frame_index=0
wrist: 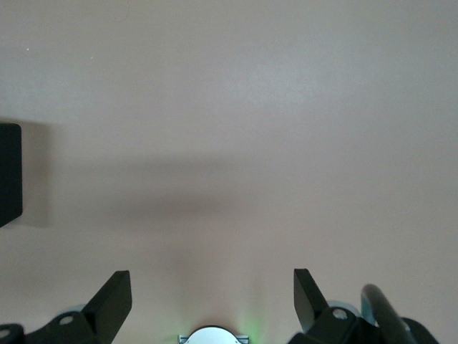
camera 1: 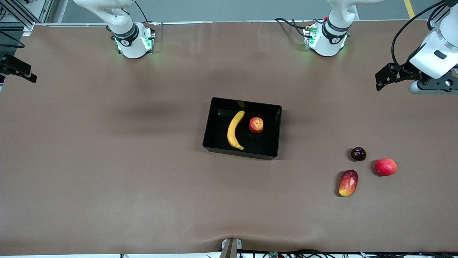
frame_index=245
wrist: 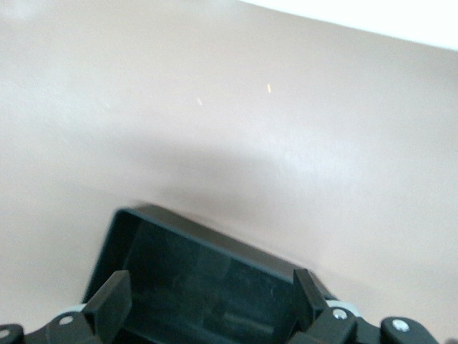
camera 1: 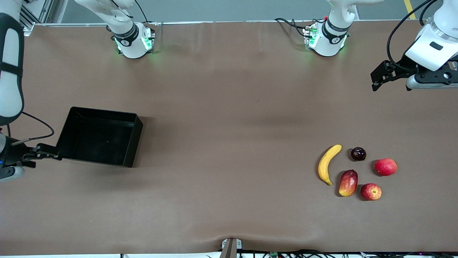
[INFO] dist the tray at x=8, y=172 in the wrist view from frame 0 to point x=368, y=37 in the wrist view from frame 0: 0.824 meters
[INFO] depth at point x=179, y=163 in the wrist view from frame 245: 0.462 meters
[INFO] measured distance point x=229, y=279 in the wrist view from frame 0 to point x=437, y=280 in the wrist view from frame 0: 0.510 meters
